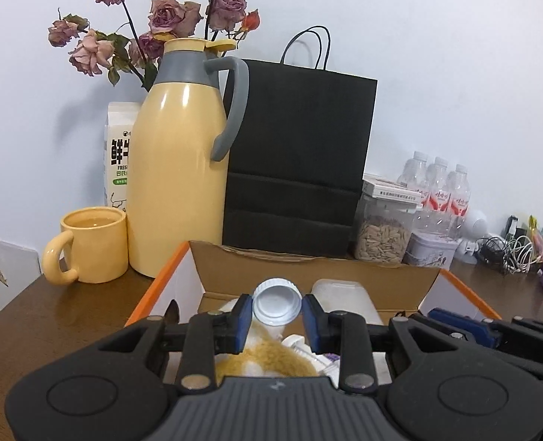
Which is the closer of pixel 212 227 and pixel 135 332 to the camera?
pixel 135 332

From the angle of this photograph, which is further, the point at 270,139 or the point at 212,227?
the point at 270,139

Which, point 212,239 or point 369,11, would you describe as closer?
point 212,239

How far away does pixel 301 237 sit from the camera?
48.2cm

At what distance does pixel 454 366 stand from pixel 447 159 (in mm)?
658

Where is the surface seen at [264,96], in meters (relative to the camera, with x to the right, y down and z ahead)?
(-0.013, -0.206, 0.433)

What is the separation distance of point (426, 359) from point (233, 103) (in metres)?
0.293

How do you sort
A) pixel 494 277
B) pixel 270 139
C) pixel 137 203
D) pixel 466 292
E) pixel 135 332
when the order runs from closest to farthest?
pixel 135 332
pixel 466 292
pixel 137 203
pixel 270 139
pixel 494 277

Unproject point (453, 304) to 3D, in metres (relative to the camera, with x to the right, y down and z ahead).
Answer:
(0.218, 0.100, 0.274)

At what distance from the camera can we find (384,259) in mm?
486

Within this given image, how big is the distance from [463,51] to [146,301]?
2.648 feet

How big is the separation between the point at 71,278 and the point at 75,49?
1.066ft

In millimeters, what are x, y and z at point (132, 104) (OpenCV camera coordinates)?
(-227, -191, 389)

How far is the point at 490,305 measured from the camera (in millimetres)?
363

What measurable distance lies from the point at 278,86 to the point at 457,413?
18.57 inches

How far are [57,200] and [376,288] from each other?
74.0 cm

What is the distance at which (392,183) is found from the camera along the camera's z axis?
0.479 meters

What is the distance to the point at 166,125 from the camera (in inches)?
11.58

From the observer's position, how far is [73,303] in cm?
25.4

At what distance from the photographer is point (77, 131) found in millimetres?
523

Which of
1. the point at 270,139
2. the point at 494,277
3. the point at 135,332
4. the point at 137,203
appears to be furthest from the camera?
the point at 494,277

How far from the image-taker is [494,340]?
114 mm

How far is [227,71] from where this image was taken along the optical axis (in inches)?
17.98
